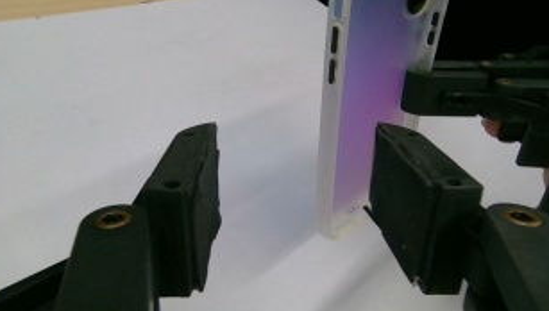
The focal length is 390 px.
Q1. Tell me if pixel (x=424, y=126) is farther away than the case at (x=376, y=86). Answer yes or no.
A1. Yes.

